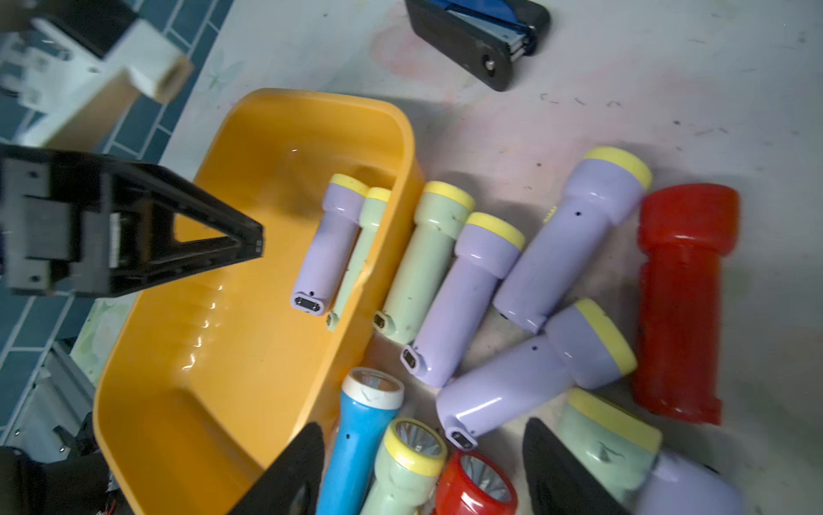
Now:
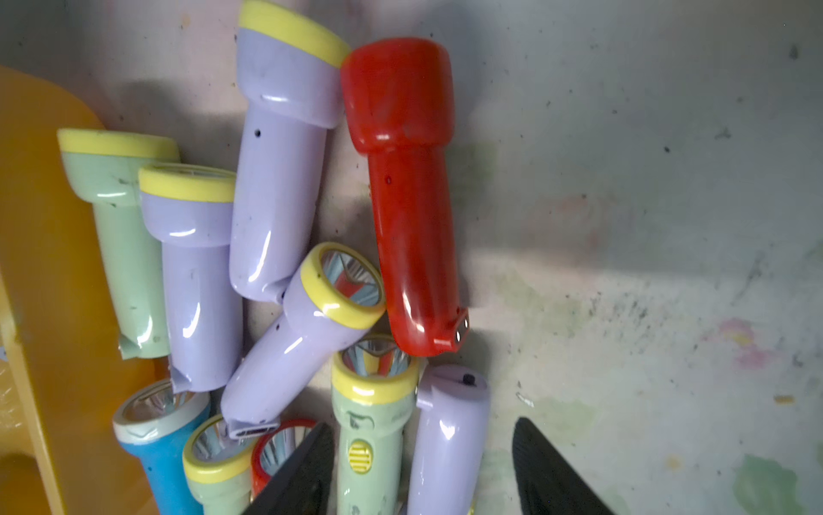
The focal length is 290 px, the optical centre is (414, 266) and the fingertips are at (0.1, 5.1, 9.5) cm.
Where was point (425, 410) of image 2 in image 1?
[665, 481]
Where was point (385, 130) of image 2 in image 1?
[694, 233]
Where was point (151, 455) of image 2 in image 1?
[358, 423]
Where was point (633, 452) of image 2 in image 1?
out of view
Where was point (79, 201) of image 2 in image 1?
[411, 222]
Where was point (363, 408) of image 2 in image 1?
[619, 444]
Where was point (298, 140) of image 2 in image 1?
[599, 225]
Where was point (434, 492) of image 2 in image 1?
out of view
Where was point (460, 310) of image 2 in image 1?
[714, 394]
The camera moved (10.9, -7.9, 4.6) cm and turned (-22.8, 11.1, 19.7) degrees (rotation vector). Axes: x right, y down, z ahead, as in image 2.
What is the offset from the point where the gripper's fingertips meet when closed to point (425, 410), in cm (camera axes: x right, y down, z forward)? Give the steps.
In image 1: (665, 481)
Lens distortion: small
With the camera's turn undone = (665, 481) rotated by (22.8, -11.1, -19.7) degrees = (583, 262)
Disparity in x = 583 − 425 = 158 px
Pixels from centre = 583 − 414 = 169 px
Depth = (focal length × move right − pixels from centre × move ahead) ÷ disparity = (290 × 10.9 − 169 × 4.6) ÷ 158 = (3161 − 777.4) ÷ 158 = 2383.6 ÷ 158 = 15.1 cm
Right of the camera ≈ 0.6 cm
Down from the camera ≈ 7.0 cm
Offset = (right, down, depth) − fingertips = (0.6, 7.0, 15.1) − (0.1, 5.1, 9.5) = (0.5, 1.9, 5.6) cm
Between the fingers? no
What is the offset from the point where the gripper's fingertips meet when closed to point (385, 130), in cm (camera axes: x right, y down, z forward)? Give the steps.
In image 1: (694, 233)
Lens distortion: small
With the camera's turn undone = (694, 233) rotated by (22.8, -11.1, -19.7) degrees = (596, 29)
Disparity in x = 596 − 385 = 211 px
Pixels from centre = 596 − 414 = 182 px
Depth = (focal length × move right − pixels from centre × move ahead) ÷ disparity = (290 × 10.9 − 182 × 4.6) ÷ 211 = (3161 − 837.2) ÷ 211 = 2323.8 ÷ 211 = 11.0 cm
Right of the camera ≈ -1.1 cm
Down from the camera ≈ -4.8 cm
Offset = (right, down, depth) − fingertips = (-1.1, -4.8, 11.0) − (0.1, 5.1, 9.5) = (-1.2, -9.9, 1.5) cm
Between the fingers? no
